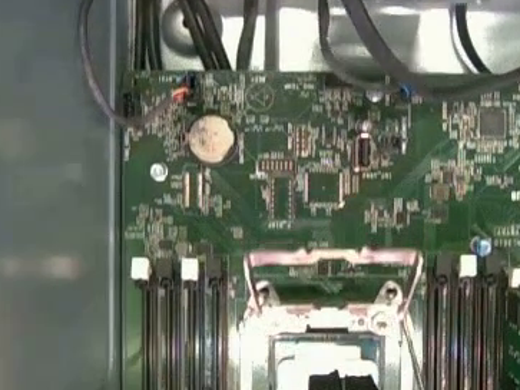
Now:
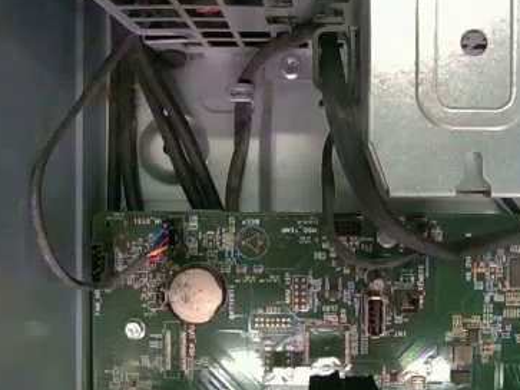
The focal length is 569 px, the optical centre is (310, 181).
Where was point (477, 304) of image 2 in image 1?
[452, 151]
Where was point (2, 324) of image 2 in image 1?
[57, 120]
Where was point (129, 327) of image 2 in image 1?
[154, 170]
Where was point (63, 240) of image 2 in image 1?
[100, 83]
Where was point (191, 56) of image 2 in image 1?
out of view
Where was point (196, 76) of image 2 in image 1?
out of view
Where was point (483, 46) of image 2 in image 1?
out of view
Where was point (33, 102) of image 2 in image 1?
out of view
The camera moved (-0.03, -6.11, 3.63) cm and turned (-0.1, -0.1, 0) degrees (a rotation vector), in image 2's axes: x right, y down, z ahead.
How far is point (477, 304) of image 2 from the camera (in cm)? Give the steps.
Match in image 1: (452, 151)
Lens distortion: small
Without the rotation = (452, 151) rotated by (0.1, 0.1, 0) degrees = (453, 150)
Disparity in y = 150 − 304 = -154 px
Pixels from centre = 150 − 181 = -31 px
Depth = (focal length × move down − pixels from centre × move ahead) ÷ disparity = (569 × (-6.11) − (-31) × 3.63) ÷ (-154) = (-3476.59 − (-112.53)) ÷ (-154) = -3364.06 ÷ (-154) = 21.8 cm
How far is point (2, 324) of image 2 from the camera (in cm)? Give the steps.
Match in image 1: (57, 120)
Lens distortion: small
Without the rotation = (57, 120) rotated by (0.1, 0.1, 0) degrees = (58, 119)
Disparity in y = 119 − 324 = -205 px
Pixels from centre = 119 − 181 = -62 px
Depth = (focal length × move down − pixels from centre × move ahead) ÷ disparity = (569 × (-6.11) − (-62) × 3.63) ÷ (-205) = (-3476.59 − (-225.06)) ÷ (-205) = -3251.53 ÷ (-205) = 15.9 cm
